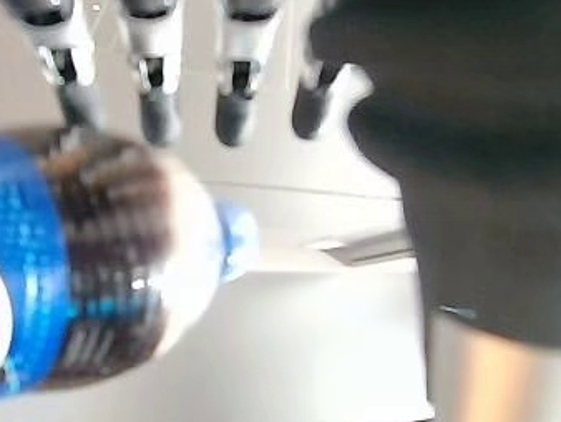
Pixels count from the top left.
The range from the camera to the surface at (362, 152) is 7.5 centimetres.
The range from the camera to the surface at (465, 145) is 6.5 centimetres.
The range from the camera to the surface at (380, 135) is 7.1 centimetres.
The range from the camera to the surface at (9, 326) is 7.9 centimetres.
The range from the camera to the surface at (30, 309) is 8.2 centimetres.
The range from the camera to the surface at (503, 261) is 7.1 centimetres.
